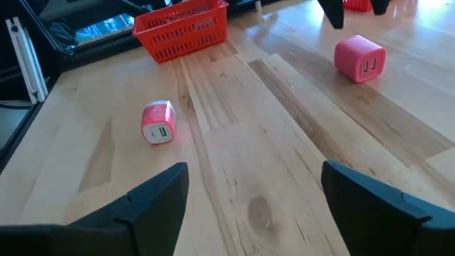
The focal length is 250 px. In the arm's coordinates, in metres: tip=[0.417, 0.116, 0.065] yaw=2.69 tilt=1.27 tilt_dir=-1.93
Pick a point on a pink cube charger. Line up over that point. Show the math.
Pink cube charger: at (158, 112)
Going straight down, the gripper lands at: (287, 247)
Error right in the image ≈ -0.100 m
Error up in the image ≈ 0.127 m
Image right, in the arm's axes = (cos(yaw), sin(yaw)) = (cos(2.69), sin(2.69)) = (-0.900, 0.436)
Image up, in the arm's axes = (-sin(yaw), cos(yaw)) = (-0.436, -0.900)
Move = error right × image right + error up × image up = -0.100 × (-0.900, 0.436) + 0.127 × (-0.436, -0.900) = (0.035, -0.158) m
Goal = tip + move = (0.417, 0.116) + (0.035, -0.158) = (0.452, -0.042) m
Length of the move = √(0.035² + (-0.158)²) = 0.162 m
Already lined up (within 0.02 m)? 0.162 ≥ 0.02, so no
